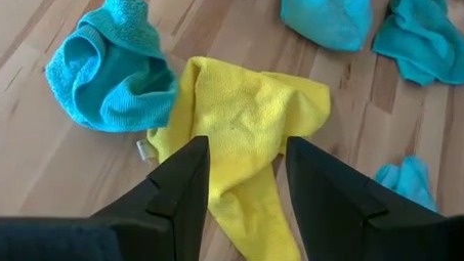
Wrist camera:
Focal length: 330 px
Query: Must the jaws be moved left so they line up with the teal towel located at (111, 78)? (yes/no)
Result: yes
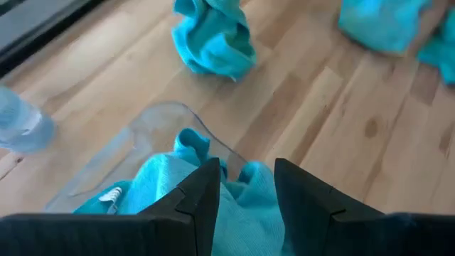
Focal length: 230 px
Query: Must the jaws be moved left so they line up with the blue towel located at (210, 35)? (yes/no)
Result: yes
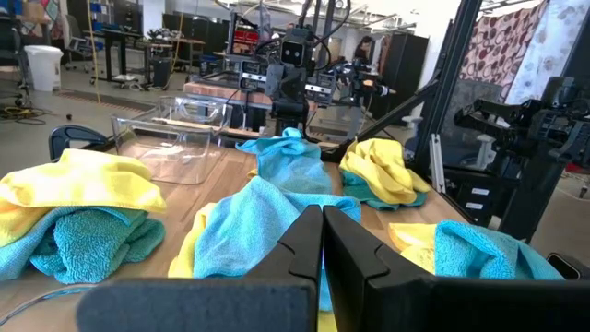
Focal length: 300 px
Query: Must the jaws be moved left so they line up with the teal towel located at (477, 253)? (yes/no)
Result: no
